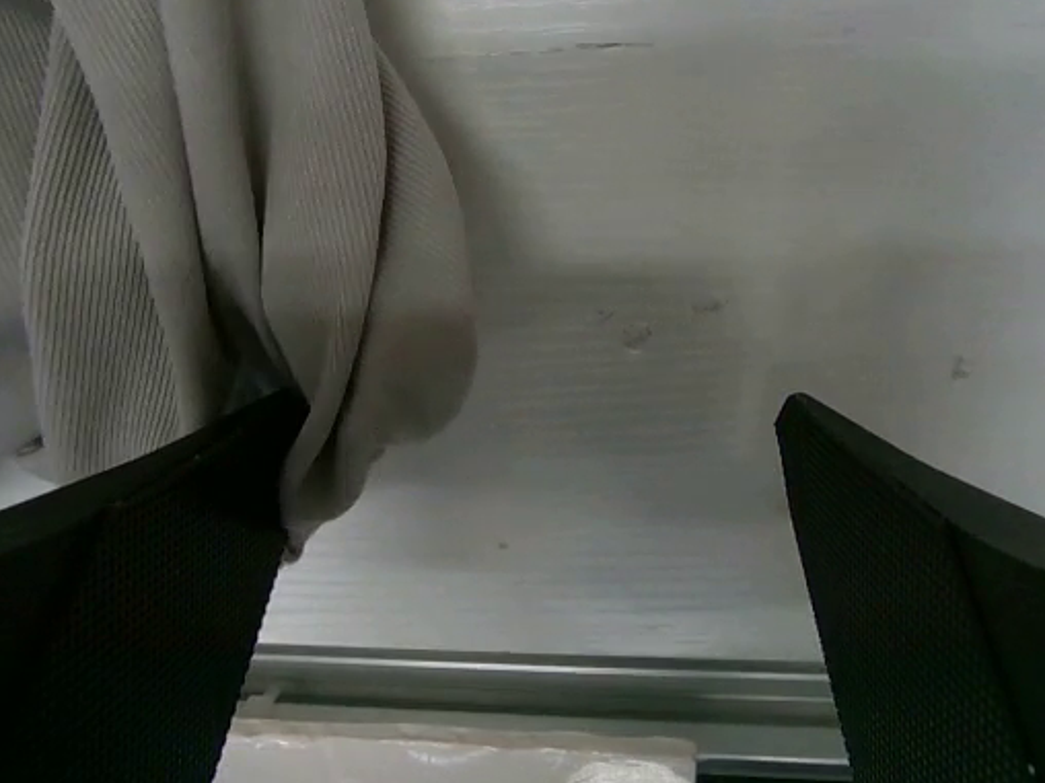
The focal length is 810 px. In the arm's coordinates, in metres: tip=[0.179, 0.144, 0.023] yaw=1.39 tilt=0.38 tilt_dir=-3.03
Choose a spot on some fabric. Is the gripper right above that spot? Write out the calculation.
Fabric: at (190, 202)
Going straight down, the gripper lands at: (554, 360)
Error right in the image: about -0.046 m
Error up in the image: about 0.046 m
Image right, in the arm's axes = (cos(yaw), sin(yaw)) = (cos(1.39), sin(1.39)) = (0.180, 0.984)
Image up, in the arm's axes = (-sin(yaw), cos(yaw)) = (-0.984, 0.180)
Move = error right * image right + error up * image up = -0.046 * (0.180, 0.984) + 0.046 * (-0.984, 0.180) = (-0.054, -0.037) m
Target = tip + move = (0.179, 0.144) + (-0.054, -0.037) = (0.125, 0.107) m
Length of the move = sqrt((-0.054)^2 + (-0.037)^2) = 0.065 m
Lined up (within 0.02 m)? 0.065 >= 0.02, so no
